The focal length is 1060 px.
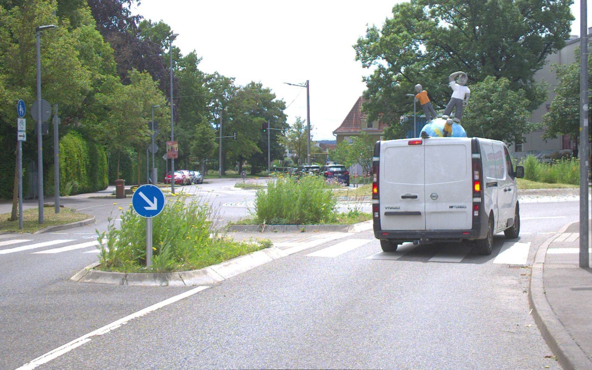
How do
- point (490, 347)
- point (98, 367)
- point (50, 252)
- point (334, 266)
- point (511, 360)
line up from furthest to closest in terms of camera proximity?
point (50, 252) > point (334, 266) > point (490, 347) > point (511, 360) > point (98, 367)

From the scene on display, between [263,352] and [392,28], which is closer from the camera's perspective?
[263,352]

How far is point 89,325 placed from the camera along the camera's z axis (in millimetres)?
9684

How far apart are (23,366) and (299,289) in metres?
5.39

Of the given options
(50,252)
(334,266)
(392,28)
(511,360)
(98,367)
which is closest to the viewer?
(98,367)

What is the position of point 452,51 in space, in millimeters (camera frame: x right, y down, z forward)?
(11342, -9249, 75671)

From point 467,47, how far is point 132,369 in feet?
230

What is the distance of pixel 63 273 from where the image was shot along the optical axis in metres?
14.4

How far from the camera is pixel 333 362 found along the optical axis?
8172mm

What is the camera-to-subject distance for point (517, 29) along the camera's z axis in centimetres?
7105

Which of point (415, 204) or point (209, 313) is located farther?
point (415, 204)

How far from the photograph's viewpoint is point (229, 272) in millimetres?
13582

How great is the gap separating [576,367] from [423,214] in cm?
896

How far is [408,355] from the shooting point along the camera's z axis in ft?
28.1

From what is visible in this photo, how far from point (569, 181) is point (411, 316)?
32.1 m

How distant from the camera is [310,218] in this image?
78.2 feet

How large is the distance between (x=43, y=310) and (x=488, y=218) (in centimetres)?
811

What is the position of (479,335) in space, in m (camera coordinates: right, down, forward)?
(1.70, 1.40, 9.66)

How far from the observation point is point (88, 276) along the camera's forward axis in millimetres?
13254

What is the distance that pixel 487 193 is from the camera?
16463 millimetres

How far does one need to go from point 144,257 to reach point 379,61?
2507 inches

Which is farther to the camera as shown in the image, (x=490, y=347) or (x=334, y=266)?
(x=334, y=266)

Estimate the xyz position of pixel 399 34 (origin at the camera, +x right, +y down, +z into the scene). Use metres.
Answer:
(7.32, -10.05, 73.06)
